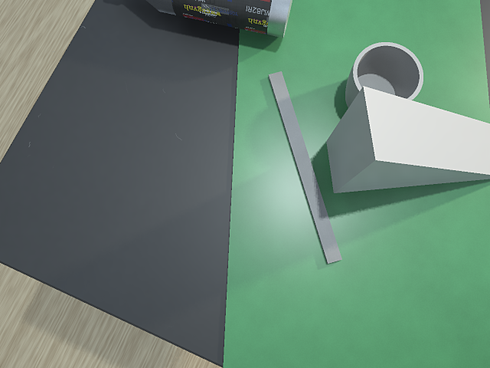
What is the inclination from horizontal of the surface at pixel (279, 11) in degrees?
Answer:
53
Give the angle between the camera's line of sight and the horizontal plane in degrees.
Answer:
78
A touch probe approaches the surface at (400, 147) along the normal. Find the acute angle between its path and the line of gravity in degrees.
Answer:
35
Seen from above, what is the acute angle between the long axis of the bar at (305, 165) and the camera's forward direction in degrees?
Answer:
17
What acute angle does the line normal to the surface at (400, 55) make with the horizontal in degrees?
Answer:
2
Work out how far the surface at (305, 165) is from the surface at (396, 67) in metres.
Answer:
0.118
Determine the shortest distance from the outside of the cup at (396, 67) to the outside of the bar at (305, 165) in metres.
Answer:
0.048
